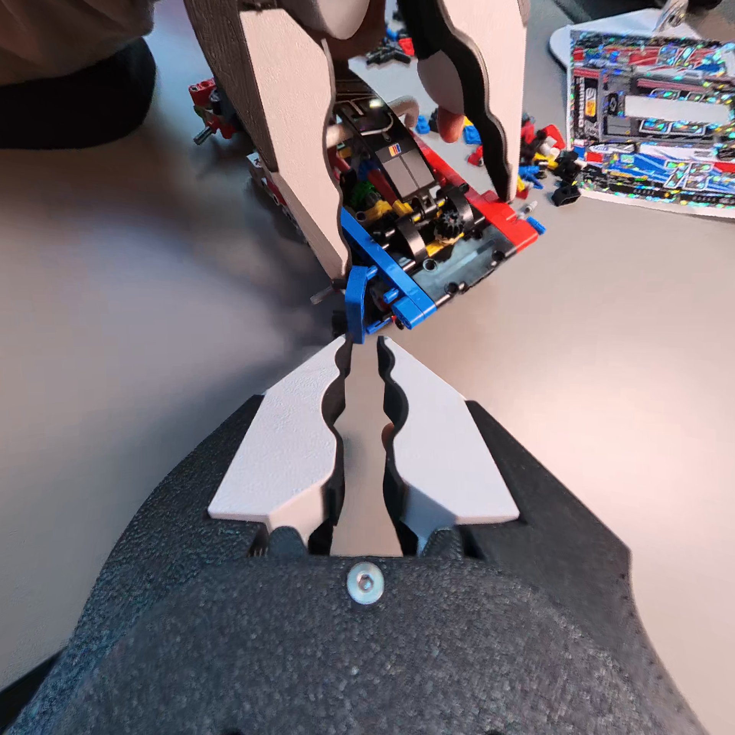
Estimate the distance from the camera to the surface at <278, 458>.
Answer: 7.6 cm
quick q: the surface at <660, 434> farther from cam than the surface at <535, 213>? Write 1 for yes and 0 for no.
Answer: 0
I'd like the distance from the camera to the surface at <566, 585>.
Answer: 5.3 cm
When you look at this photo, can you tell me which of the two, the surface at <179, 92> or the surface at <42, 287>, is positioned farther away from the camera that took it?
Answer: the surface at <179, 92>
How far is the surface at <297, 121> from where the picture was taken?
Answer: 11.0 cm
How far is the surface at <566, 585> away from the surface at <535, 213>?
Answer: 24.9 cm
need distance the surface at <660, 434> to the surface at <179, 92>
Answer: 41.2 cm
